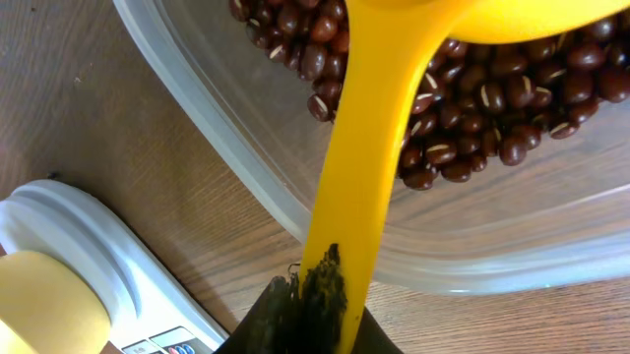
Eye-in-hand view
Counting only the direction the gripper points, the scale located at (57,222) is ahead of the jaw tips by 11 centimetres.
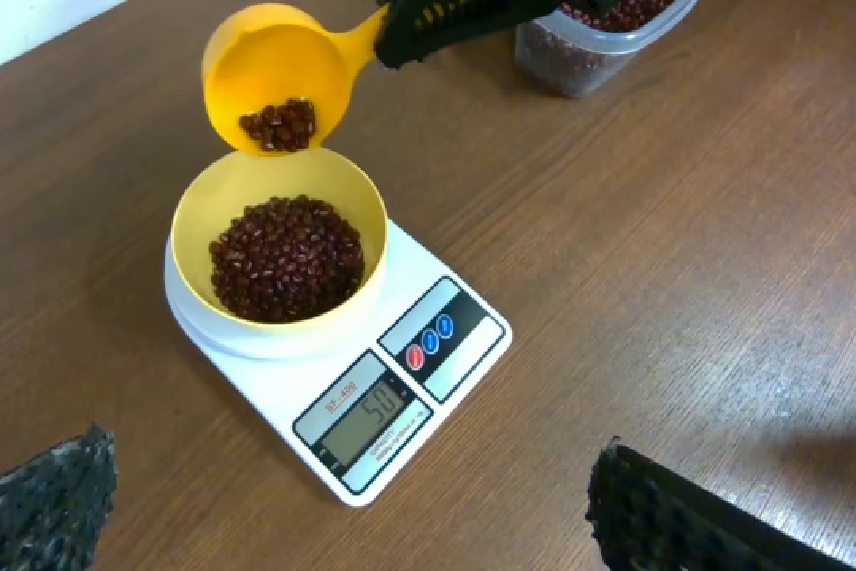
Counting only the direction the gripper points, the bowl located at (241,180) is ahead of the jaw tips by 24 centimetres.
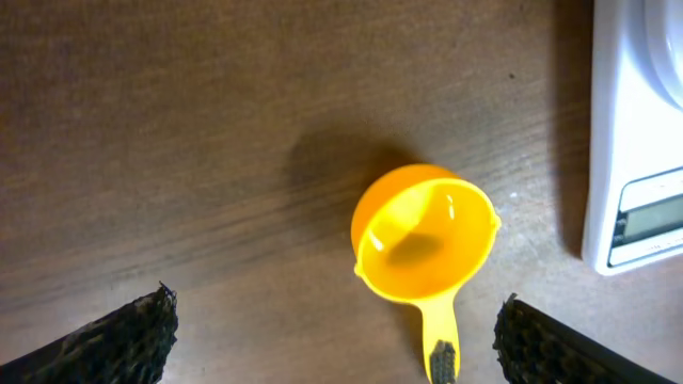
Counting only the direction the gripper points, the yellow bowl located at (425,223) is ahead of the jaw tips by 8 centimetres.
